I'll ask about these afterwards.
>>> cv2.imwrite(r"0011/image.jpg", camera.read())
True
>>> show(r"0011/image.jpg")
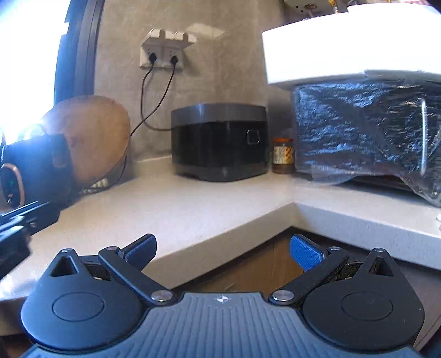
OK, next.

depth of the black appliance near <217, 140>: 546 mm
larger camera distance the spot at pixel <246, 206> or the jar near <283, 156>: the jar near <283, 156>
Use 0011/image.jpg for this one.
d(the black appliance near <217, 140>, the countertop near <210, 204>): 211 mm
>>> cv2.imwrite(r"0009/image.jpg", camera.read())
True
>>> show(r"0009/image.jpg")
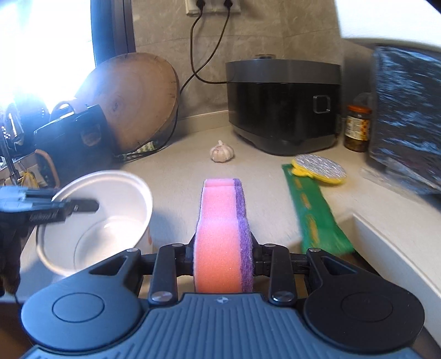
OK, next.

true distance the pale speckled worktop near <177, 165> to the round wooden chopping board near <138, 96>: 255 mm
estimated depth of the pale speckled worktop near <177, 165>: 477 mm
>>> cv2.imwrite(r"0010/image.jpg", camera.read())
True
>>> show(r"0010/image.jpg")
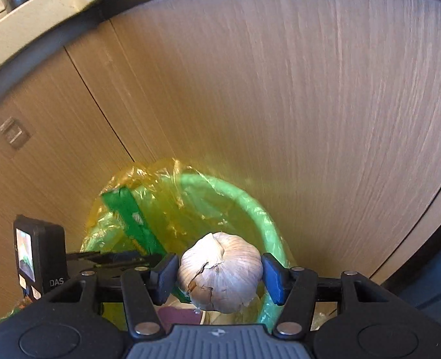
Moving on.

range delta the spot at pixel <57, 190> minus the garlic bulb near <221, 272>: 190 mm
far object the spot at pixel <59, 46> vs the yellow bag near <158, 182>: the yellow bag near <158, 182>
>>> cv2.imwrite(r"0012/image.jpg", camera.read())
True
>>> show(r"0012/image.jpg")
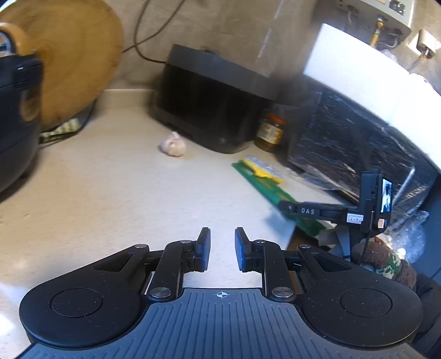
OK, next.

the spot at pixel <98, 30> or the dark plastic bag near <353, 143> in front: the spot at pixel <98, 30>
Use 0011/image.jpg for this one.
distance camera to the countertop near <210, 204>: 405 mm
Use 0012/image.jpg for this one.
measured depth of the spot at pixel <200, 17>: 592 mm
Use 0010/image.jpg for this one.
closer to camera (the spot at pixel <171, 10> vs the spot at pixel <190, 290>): the spot at pixel <190, 290>
